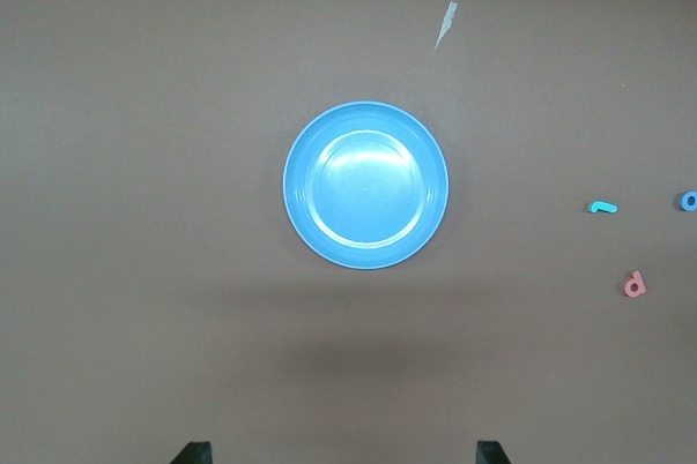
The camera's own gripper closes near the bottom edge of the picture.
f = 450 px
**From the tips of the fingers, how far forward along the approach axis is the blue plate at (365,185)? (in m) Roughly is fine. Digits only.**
0.40

